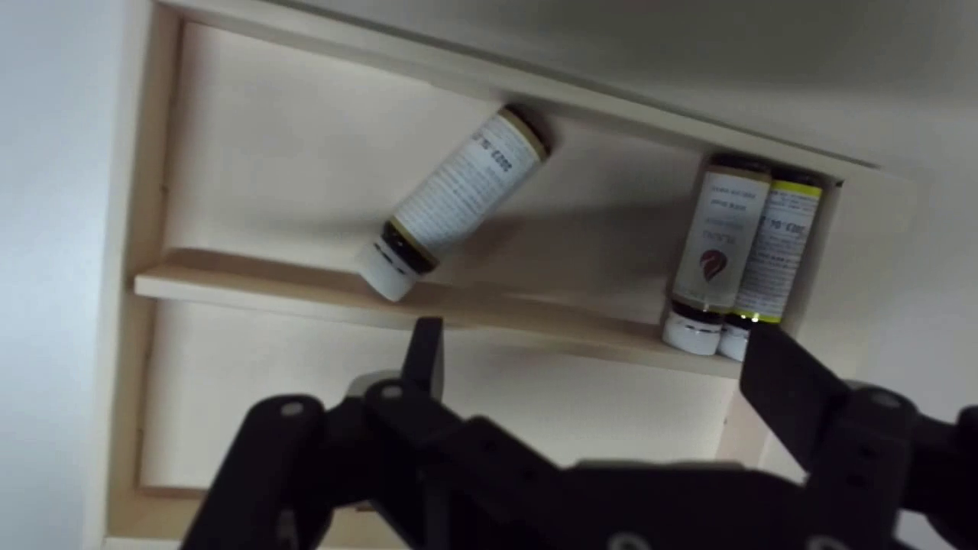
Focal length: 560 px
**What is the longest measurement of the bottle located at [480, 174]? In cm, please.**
7.9 cm

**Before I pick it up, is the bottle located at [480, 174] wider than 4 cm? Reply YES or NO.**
NO

